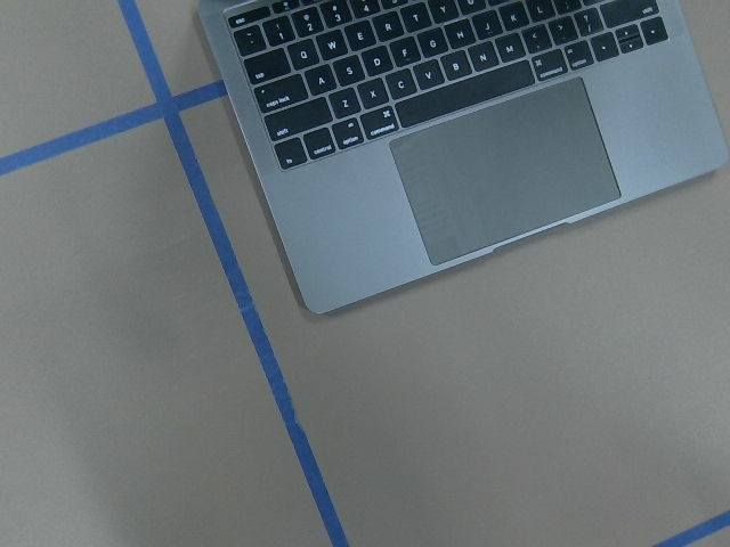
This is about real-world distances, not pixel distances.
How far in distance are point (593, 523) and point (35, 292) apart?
0.393m

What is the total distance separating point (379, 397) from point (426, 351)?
0.140ft

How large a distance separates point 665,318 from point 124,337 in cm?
35.7

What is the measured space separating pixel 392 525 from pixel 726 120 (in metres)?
0.359

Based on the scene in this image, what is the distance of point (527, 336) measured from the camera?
35.3 cm

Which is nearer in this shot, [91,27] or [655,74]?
[91,27]

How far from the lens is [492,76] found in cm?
34.3

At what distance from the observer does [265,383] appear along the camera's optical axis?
13.30 inches

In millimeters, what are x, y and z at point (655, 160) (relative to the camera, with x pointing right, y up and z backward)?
(195, 78, -355)

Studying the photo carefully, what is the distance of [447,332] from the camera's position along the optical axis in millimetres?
348

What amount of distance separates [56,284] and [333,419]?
0.631 feet

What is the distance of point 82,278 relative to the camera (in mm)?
328

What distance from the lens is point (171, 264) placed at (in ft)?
1.090

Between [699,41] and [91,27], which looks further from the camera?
[699,41]

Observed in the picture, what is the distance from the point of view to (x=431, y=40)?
33.9 cm

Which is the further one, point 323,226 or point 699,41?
point 699,41

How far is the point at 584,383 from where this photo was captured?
35.7cm

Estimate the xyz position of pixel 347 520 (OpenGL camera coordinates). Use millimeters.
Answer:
(-11, -159, -343)

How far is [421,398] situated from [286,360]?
0.299 feet

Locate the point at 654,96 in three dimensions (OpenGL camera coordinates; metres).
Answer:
(0.194, 0.120, -0.354)

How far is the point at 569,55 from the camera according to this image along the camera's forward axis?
0.347m
